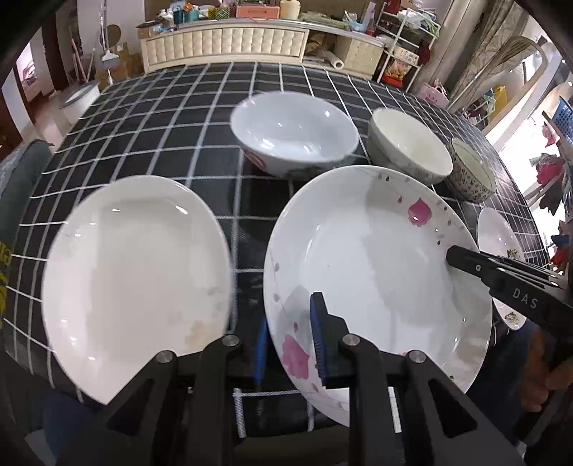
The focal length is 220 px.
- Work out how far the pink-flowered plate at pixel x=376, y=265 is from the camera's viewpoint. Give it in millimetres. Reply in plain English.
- It's roughly 154 mm from the lens.
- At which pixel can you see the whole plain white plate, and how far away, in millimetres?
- x=136, y=283, 137 mm
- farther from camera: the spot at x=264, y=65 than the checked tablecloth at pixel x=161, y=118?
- Yes
